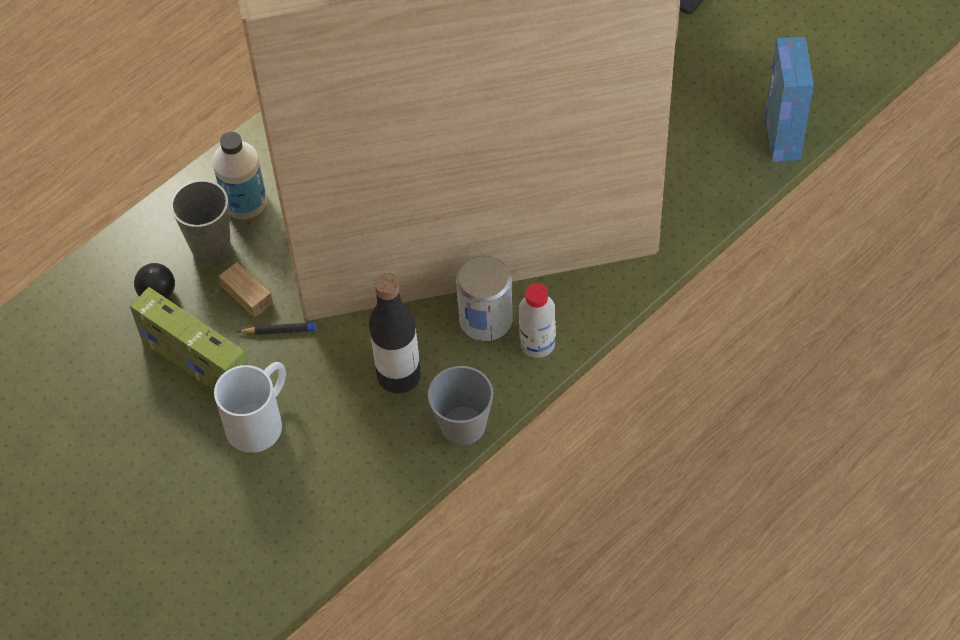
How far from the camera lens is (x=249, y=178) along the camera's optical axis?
9.070 feet

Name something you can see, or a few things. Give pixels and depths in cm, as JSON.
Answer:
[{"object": "mug", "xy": [250, 406], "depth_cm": 266.9}, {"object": "cup", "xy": [203, 220], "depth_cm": 279.8}]

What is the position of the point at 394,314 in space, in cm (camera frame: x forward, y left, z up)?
(253.4, 11.0, 0.7)

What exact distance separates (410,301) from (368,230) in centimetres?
19.4

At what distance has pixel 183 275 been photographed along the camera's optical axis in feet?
9.153

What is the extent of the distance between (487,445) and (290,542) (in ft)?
0.957

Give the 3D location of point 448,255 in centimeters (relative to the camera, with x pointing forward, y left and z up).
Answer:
(267.8, 4.3, 8.8)

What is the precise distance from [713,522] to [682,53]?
3.072ft

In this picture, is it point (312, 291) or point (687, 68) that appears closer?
point (312, 291)

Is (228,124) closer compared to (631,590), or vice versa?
(631,590)

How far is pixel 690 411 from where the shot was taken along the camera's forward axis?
11.891 ft

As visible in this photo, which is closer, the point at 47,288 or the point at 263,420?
the point at 263,420

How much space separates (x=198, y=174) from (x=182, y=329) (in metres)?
0.337

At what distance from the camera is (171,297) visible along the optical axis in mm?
2771

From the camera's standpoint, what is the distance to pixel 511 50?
234.0cm

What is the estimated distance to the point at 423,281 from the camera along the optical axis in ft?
8.923

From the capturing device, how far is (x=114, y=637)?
98.55 inches

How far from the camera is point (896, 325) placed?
12.161 feet
